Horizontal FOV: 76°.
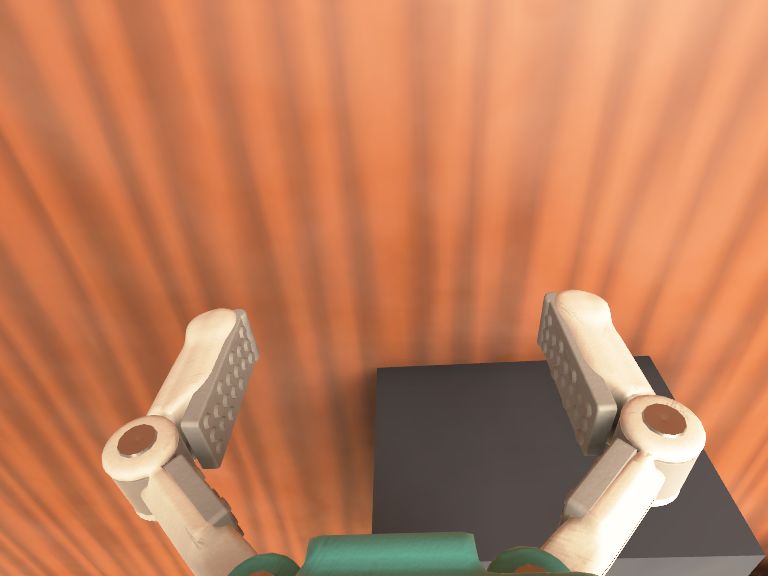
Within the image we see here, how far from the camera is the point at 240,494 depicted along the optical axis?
0.24 m

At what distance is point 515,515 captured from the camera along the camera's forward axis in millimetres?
136

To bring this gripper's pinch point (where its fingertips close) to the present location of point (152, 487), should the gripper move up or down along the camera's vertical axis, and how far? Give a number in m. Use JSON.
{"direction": "down", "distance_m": 0.025}

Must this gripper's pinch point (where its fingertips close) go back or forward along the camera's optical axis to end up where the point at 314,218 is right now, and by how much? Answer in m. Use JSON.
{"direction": "forward", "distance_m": 0.025}

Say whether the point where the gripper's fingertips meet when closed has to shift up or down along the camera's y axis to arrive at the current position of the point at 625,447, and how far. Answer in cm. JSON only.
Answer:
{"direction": "down", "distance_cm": 1.8}

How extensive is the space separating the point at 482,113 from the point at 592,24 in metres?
0.03

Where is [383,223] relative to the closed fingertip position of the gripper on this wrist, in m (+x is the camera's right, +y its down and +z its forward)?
(-0.003, -0.028, 0.026)

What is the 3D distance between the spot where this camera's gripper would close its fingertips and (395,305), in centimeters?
4.6

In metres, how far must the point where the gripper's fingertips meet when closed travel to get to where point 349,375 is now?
0.07

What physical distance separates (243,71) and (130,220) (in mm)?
59

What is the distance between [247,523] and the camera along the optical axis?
25.7 cm

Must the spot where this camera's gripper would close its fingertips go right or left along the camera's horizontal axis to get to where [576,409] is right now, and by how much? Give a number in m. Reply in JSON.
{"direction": "right", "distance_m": 0.036}

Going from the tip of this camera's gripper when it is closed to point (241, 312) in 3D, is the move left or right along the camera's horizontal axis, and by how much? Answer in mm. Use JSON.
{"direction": "left", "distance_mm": 36}

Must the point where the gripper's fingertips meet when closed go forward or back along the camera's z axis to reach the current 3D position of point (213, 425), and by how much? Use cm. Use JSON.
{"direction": "back", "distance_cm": 2.3}

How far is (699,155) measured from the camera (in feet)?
0.43

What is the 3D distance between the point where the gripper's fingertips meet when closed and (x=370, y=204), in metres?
0.04

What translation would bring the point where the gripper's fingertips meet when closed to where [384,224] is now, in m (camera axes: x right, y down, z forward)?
(-0.002, -0.028, 0.026)

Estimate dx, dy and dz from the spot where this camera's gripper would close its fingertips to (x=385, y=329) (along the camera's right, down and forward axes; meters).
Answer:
(-0.002, 0.006, 0.052)

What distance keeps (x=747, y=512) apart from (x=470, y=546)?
0.867 feet

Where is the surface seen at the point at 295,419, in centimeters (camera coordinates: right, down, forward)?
(-3.7, 5.5, 20.4)
